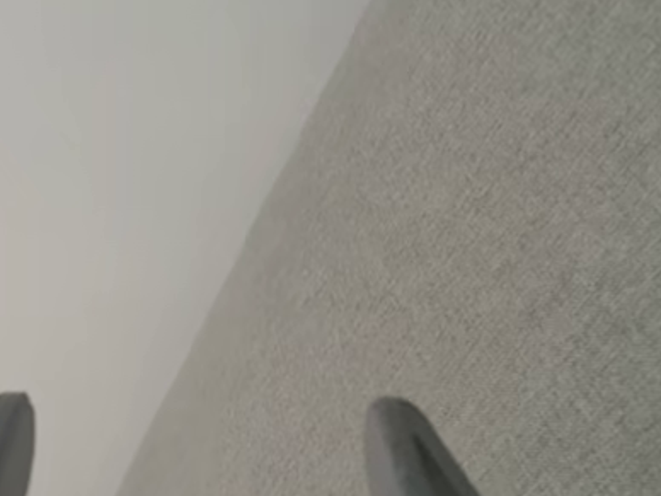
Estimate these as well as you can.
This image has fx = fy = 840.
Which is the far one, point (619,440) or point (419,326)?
point (419,326)
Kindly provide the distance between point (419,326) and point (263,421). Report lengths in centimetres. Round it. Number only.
10
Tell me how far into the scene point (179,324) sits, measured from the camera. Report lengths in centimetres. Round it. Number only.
65
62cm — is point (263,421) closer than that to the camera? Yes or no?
Yes
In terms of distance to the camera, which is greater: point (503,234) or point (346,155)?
point (346,155)
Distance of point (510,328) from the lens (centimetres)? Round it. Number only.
21
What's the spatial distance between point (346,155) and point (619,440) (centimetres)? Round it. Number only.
17
